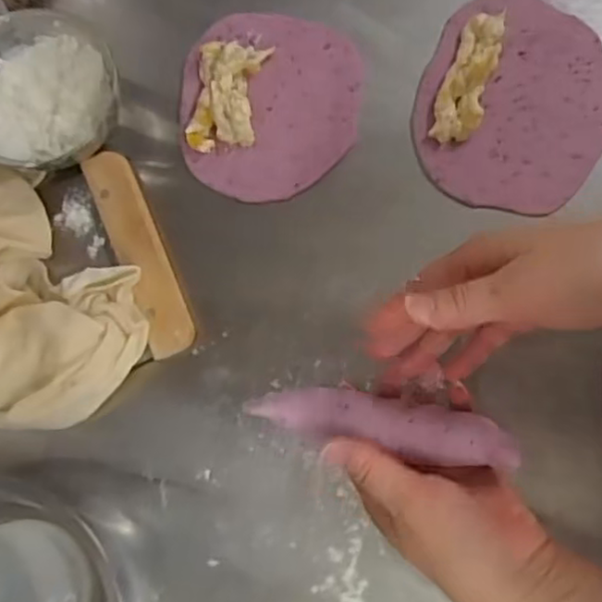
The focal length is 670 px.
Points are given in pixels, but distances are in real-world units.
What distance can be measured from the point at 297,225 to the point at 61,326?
162mm

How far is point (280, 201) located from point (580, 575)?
0.986ft

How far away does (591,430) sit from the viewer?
431 millimetres

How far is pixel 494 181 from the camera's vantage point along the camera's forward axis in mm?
462

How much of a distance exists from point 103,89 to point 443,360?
0.30 meters

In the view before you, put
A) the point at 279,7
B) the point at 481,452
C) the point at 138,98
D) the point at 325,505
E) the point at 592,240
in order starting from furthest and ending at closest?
the point at 138,98
the point at 279,7
the point at 325,505
the point at 481,452
the point at 592,240

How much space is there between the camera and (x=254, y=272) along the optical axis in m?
0.48

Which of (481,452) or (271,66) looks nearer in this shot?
(481,452)

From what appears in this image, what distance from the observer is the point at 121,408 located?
0.48 meters

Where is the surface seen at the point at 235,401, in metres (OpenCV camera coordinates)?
(-0.042, 0.067, 0.473)

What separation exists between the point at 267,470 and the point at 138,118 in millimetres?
299

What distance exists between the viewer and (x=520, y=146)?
46.1 cm

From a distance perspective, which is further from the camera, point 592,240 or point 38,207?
point 38,207

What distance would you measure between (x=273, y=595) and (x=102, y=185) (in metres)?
0.29

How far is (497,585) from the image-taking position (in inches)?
12.65

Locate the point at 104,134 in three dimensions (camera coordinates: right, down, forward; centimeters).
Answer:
(-13.2, -11.6, 48.0)

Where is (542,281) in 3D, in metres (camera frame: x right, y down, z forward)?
(0.109, -0.009, 0.291)

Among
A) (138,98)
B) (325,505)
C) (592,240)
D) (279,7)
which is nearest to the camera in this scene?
(592,240)

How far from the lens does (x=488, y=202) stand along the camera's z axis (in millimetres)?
461

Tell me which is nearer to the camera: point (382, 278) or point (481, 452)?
point (481, 452)

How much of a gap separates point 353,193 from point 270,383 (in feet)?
0.47

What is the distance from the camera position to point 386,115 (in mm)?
483

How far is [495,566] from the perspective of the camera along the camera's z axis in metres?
0.33
